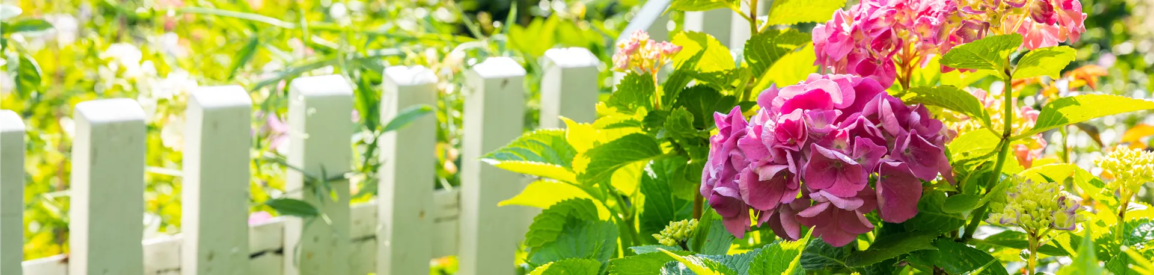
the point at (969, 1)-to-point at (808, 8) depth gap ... 17 centimetres
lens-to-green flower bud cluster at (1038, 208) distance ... 90 centimetres
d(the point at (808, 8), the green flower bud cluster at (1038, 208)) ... 30 centimetres
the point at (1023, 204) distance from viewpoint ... 90 centimetres
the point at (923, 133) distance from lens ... 94 centimetres
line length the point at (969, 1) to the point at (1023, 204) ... 16 centimetres
